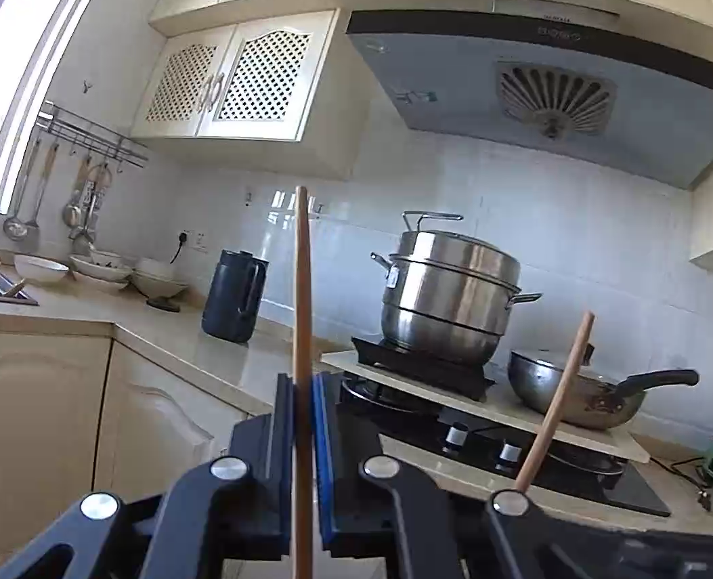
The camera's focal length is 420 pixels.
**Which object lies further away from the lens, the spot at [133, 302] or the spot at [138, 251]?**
spot at [138, 251]

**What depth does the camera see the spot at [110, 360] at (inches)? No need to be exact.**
33

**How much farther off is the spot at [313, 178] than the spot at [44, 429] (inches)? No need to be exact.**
27

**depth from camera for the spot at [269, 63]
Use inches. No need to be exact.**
43

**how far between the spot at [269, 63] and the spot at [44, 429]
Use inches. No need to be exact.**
45

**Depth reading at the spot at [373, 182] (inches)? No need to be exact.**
51

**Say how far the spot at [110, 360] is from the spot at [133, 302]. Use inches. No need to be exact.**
13

